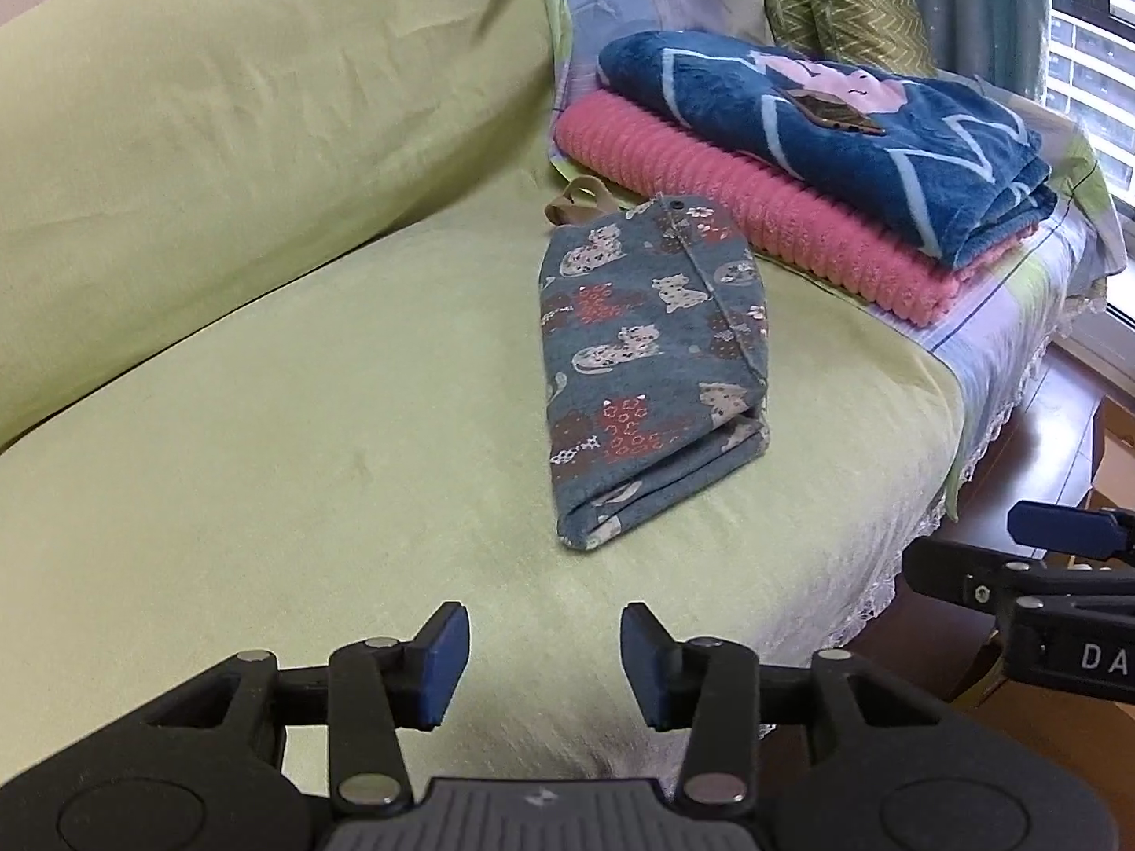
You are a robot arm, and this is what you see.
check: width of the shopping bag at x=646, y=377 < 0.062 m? no
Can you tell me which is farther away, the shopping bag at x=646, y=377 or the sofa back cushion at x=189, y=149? the sofa back cushion
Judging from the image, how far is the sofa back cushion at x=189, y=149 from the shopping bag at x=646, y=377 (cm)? 49.0 cm
